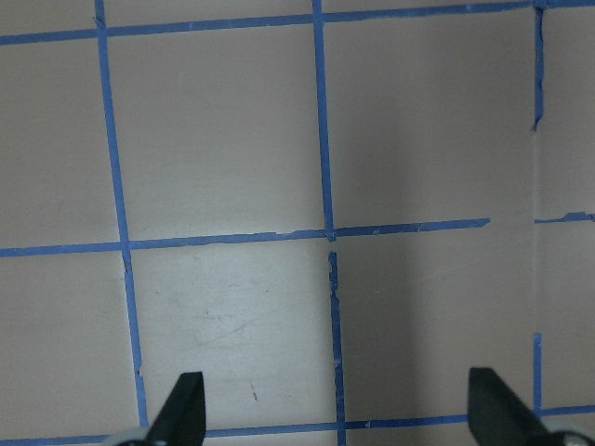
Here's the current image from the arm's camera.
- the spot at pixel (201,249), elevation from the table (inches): 0.0
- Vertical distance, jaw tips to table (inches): 13.6
